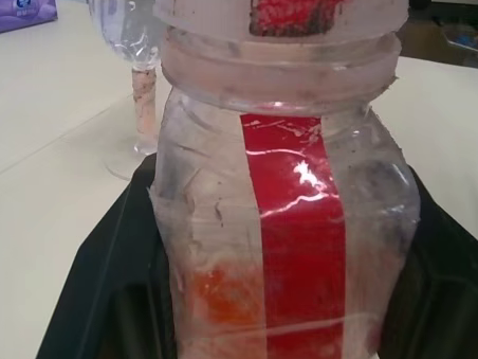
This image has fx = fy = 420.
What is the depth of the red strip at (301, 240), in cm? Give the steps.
True size ≈ 1.1 cm
Opposite edges: (262, 245), (343, 236)
Size in pixels = √((343 - 262)² + (245 - 236)²) = 81 px
Distance from the camera = focal length · true size / size in pixels = 420 · 1.1 / 81 = 5.7 cm
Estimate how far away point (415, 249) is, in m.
0.062
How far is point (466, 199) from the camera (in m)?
0.304
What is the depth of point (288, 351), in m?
0.063
